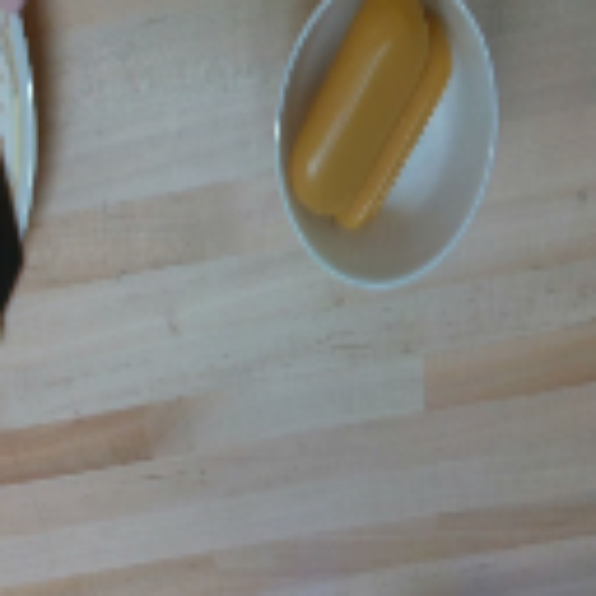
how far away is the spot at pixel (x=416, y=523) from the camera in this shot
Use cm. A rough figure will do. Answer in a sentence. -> The scene depth at the spot at pixel (x=416, y=523) is 44 cm.
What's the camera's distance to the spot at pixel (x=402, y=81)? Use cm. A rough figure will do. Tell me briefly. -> The spot at pixel (x=402, y=81) sits 29 cm from the camera.
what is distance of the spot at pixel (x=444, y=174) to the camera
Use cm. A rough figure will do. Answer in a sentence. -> The spot at pixel (x=444, y=174) appears at a camera distance of 32 cm.
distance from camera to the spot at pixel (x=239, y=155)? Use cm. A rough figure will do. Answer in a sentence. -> The spot at pixel (x=239, y=155) is at a depth of 34 cm.
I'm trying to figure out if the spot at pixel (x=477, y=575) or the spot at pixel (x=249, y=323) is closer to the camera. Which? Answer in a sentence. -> Comparing the spot at pixel (x=477, y=575) with the spot at pixel (x=249, y=323), the nearer to the camera is the spot at pixel (x=249, y=323).
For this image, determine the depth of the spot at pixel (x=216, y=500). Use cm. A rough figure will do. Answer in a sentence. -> The distance from the camera to the spot at pixel (x=216, y=500) is 43 cm.
